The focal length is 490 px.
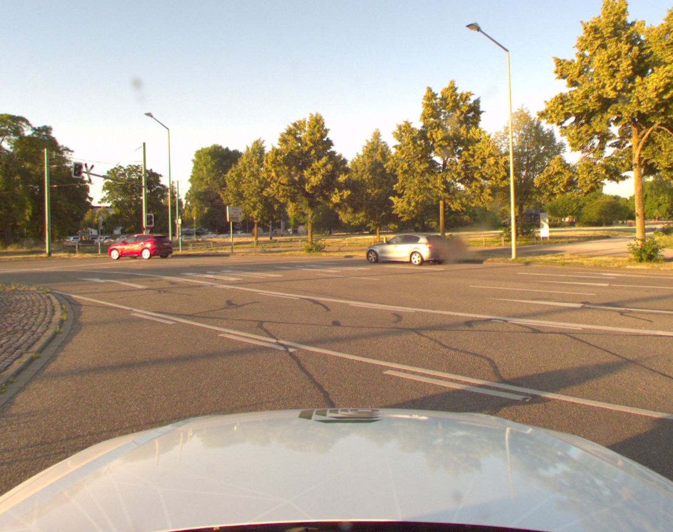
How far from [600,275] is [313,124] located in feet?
72.1

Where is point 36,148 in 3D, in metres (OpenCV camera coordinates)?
(-29.12, -11.32, 46.57)

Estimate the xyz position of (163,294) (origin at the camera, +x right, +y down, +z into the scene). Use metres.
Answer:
(-4.28, 0.67, 12.22)

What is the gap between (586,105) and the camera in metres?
18.9

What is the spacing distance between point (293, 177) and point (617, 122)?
60.3ft

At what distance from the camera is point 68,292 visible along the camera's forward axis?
1302 centimetres

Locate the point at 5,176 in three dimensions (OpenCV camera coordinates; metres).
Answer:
(-27.89, -7.48, 40.67)

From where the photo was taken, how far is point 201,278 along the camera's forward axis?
53.9 ft

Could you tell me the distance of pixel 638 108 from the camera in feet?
56.4

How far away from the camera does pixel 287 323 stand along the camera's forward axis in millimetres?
8176

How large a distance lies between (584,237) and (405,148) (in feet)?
61.6

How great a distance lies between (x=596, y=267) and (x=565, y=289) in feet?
24.0

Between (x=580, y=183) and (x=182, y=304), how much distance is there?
17074mm

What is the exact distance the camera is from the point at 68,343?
6847 mm

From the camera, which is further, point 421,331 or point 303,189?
point 303,189

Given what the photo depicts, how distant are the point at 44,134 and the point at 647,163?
5182 centimetres

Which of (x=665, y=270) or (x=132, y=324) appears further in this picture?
(x=665, y=270)

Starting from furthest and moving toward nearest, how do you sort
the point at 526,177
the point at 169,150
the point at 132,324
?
1. the point at 169,150
2. the point at 526,177
3. the point at 132,324

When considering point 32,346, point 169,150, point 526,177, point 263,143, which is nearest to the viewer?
point 32,346

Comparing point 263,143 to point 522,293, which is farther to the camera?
point 263,143

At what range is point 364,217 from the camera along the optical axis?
1543 inches

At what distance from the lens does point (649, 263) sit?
18562 millimetres

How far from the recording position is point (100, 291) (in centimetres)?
1333
